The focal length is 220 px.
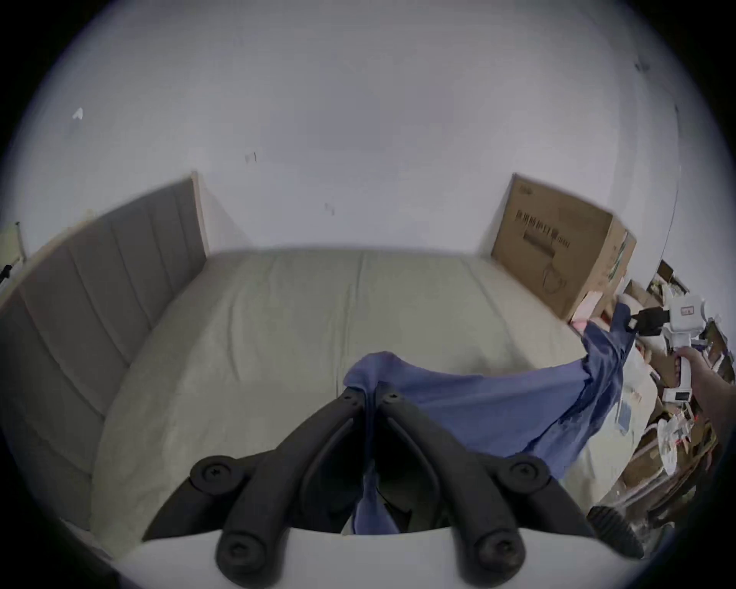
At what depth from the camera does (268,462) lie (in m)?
0.049

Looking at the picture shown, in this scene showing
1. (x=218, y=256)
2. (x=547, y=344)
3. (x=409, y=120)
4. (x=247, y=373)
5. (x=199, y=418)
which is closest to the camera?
(x=199, y=418)

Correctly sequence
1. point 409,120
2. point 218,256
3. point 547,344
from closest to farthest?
point 547,344 → point 409,120 → point 218,256

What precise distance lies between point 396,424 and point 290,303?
0.574 m

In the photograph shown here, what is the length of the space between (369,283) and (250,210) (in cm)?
60.7

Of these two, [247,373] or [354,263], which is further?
[354,263]

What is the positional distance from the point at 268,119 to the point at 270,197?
33.0 centimetres

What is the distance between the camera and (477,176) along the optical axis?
876 millimetres

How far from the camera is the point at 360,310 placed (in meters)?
0.608

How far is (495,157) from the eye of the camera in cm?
82.4

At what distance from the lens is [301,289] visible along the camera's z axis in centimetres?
66.1

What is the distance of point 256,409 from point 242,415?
2.9 cm

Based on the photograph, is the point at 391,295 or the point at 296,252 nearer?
the point at 391,295

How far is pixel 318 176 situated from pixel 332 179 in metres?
0.058

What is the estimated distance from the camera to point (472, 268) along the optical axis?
0.946m

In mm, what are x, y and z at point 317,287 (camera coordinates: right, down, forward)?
(-163, -27, 682)

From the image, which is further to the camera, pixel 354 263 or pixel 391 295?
pixel 354 263

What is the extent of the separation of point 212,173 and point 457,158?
1.080m

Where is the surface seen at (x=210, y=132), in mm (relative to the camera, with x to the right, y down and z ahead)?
(-639, -662, 560)

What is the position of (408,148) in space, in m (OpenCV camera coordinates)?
(0.166, -0.614, 0.771)

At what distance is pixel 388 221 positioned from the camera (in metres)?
0.951

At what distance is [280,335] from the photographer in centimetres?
49.5

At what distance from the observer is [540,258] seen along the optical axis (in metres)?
0.797
